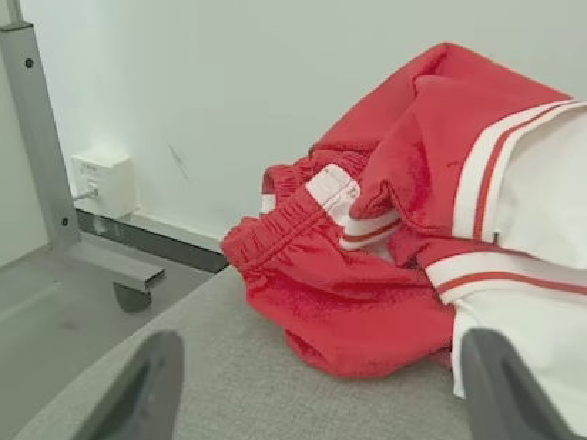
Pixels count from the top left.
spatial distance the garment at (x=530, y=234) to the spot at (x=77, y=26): 35.4 inches
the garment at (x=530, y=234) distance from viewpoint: 11.6 inches
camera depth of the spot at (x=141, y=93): 40.2 inches
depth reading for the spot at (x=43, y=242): 38.4 inches
